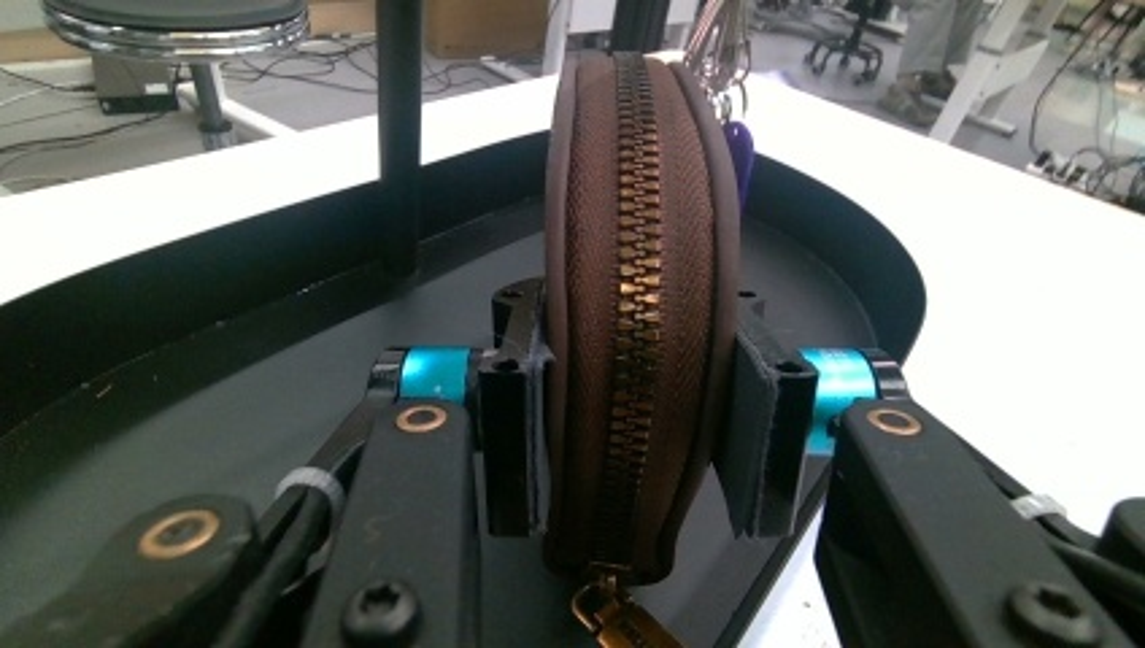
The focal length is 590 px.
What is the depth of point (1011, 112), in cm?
257.6
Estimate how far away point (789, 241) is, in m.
0.246
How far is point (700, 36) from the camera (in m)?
0.188
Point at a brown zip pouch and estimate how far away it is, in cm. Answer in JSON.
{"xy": [641, 198], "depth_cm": 8.2}
